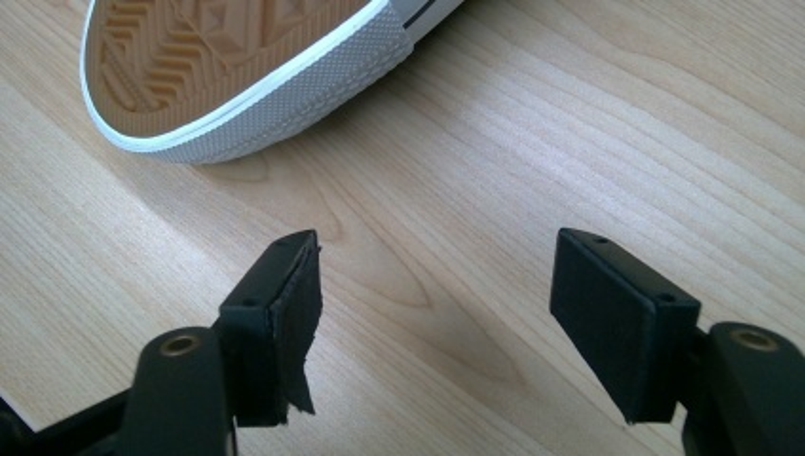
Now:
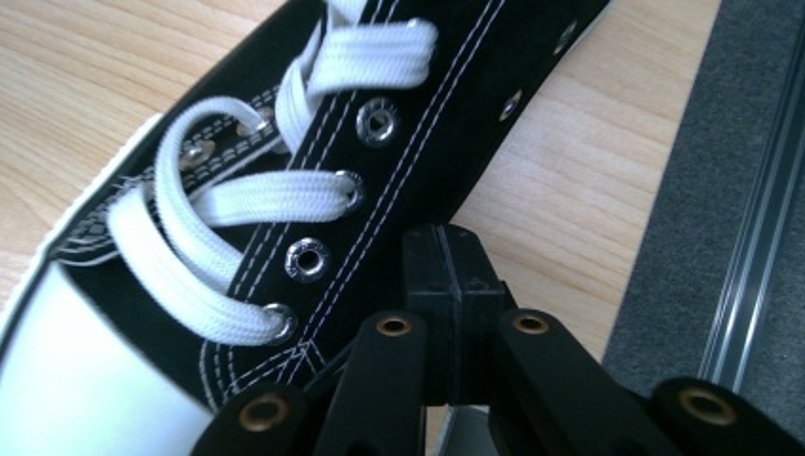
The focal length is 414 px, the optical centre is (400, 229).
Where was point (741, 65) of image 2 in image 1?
out of view
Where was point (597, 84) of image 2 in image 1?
out of view
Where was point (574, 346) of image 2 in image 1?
on the gripper
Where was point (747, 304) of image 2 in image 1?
out of view
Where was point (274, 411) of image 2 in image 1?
on the gripper
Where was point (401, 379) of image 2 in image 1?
on the gripper
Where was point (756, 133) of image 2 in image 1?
out of view
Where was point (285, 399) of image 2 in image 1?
on the gripper
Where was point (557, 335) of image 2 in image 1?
on the gripper
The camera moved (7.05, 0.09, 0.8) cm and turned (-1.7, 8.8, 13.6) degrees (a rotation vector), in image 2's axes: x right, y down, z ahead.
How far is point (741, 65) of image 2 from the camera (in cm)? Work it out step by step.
In image 1: out of view, so can't triangulate
Estimated depth ≈ 91.2 cm
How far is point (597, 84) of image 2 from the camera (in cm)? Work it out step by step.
In image 1: out of view, so can't triangulate
Estimated depth ≈ 15.7 cm
